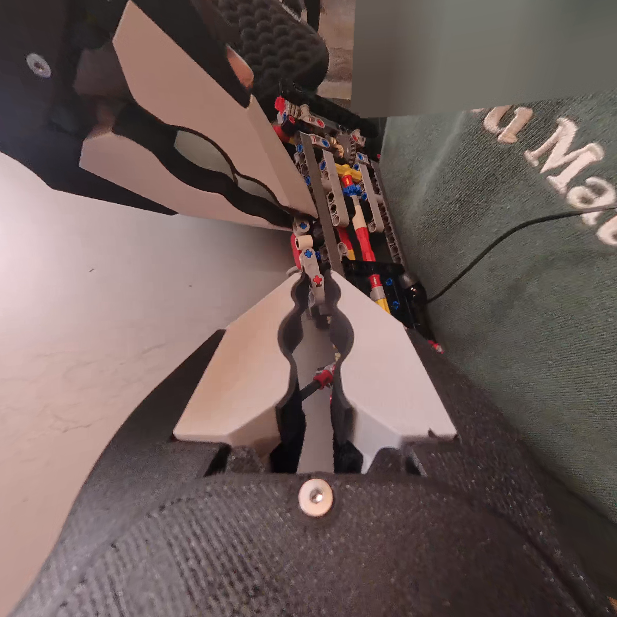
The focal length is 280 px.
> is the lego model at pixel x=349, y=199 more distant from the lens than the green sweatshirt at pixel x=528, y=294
yes
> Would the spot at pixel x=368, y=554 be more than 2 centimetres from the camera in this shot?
yes
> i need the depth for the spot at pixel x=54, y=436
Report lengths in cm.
About 15.9 centimetres from the camera.
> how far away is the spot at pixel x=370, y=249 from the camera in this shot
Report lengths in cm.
It's about 17.7 centimetres away.
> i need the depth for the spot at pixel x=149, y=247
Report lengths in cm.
I'd say 20.0 centimetres.
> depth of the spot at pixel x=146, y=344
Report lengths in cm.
Roughly 18.2 centimetres from the viewpoint.
